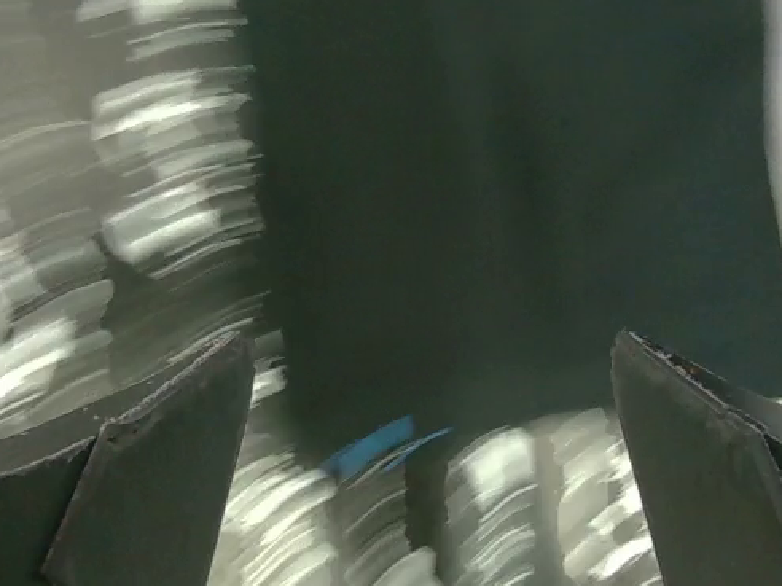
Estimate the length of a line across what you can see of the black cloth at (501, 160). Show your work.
Physical size ≈ 25.4 cm
Opposite edges: (262, 185), (765, 134)
Apparent size = sqrt((765 - 262)^2 + (185 - 134)^2) = 506 px
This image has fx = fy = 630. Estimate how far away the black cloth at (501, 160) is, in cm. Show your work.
Depth = focal length * physical size / apparent size = 630 * 25.4 / 506 = 31.6 cm
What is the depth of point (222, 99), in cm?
28.8
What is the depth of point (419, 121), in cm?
29.9
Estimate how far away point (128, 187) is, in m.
0.282
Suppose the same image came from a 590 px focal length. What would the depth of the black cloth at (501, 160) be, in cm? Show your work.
Depth = focal length * physical size / apparent size = 590 * 25.4 / 506 = 29.6 cm
